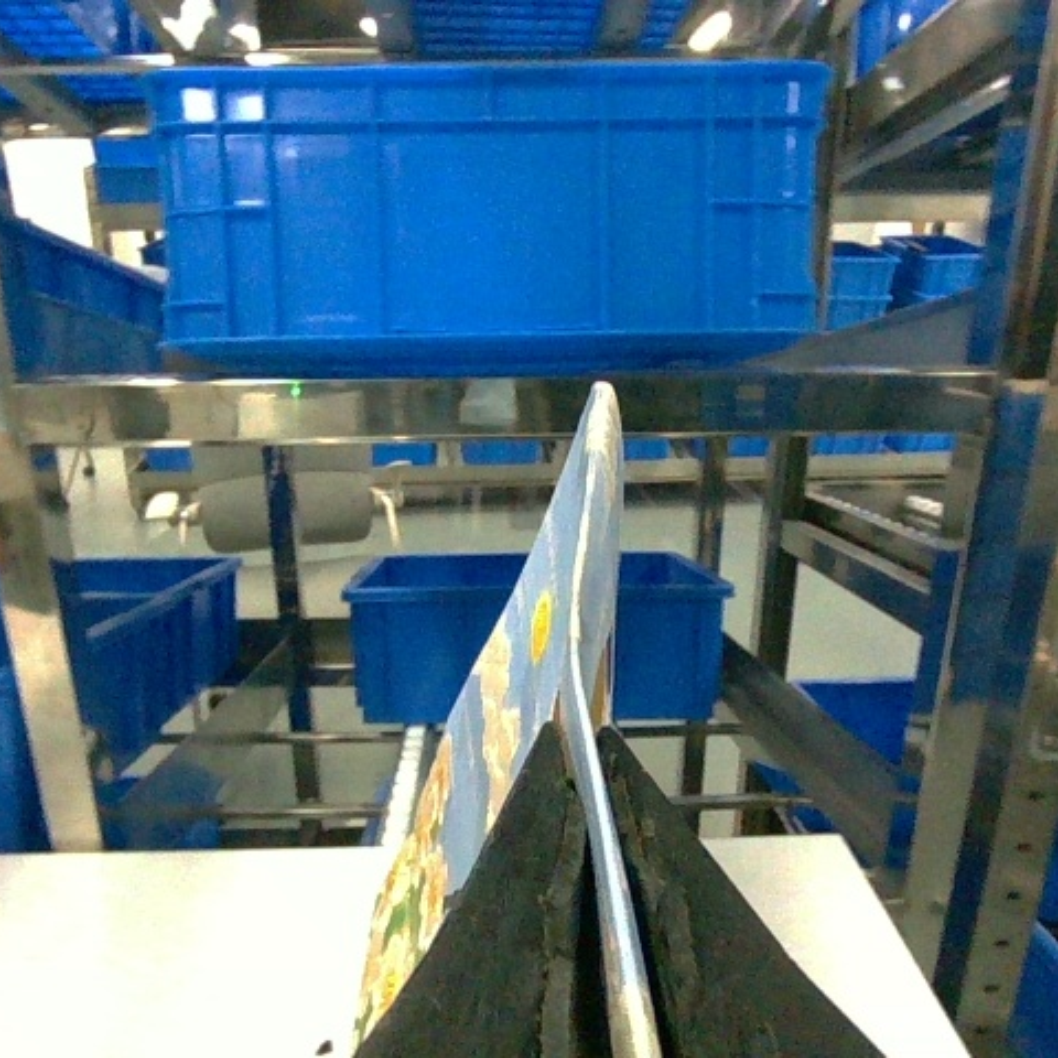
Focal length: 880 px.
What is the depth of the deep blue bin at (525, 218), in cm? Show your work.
True span ≈ 39.2 cm
Edges: (166, 224), (810, 214)
Span in pixels = √((810 - 166)² + (224 - 214)²) = 644 px
Distance = focal length × true span / span in pixels = 880 × 39.2 / 644 = 53.6 cm
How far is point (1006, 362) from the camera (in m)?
0.550
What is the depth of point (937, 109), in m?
0.921
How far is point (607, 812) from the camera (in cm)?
8.1
